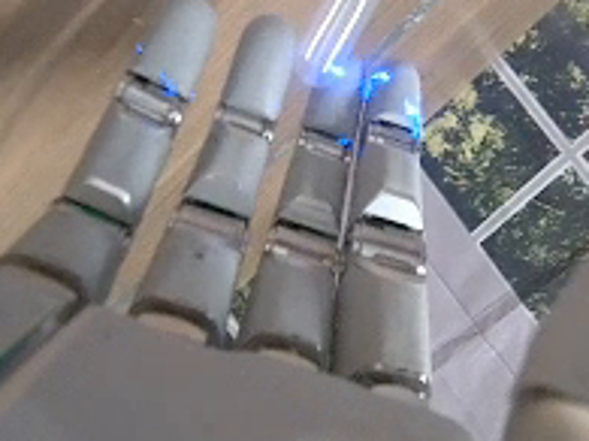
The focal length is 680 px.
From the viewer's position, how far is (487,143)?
23.35 inches

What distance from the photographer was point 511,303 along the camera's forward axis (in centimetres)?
60.2

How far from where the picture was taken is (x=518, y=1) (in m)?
0.457

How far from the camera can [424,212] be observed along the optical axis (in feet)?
2.075

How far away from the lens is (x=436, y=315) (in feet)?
2.097

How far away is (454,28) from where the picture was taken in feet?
1.365

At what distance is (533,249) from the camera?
58.7cm

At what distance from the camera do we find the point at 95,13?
0.193 meters
